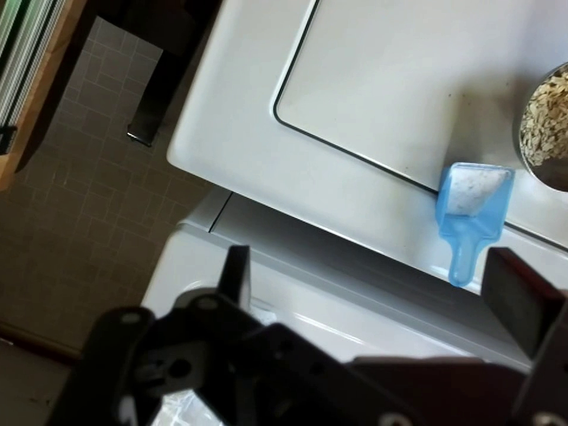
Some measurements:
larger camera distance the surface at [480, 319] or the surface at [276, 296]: the surface at [480, 319]
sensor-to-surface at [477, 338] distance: 54.1 cm
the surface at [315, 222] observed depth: 46.2 cm
